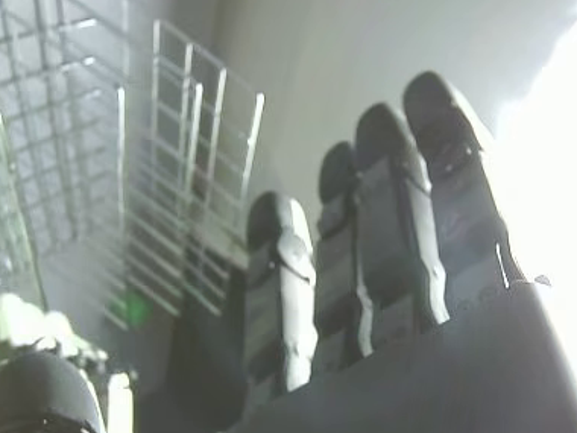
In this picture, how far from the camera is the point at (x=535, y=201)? It's about 41.1 centimeters away.
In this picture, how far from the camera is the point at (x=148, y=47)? It's about 42.5 centimeters away.
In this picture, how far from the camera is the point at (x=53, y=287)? It's about 50.2 centimeters away.
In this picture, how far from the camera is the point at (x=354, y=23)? It's about 42.9 centimeters away.
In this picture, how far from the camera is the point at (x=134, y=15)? It's about 40.0 centimeters away.
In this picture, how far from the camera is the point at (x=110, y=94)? It's about 42.8 centimeters away.
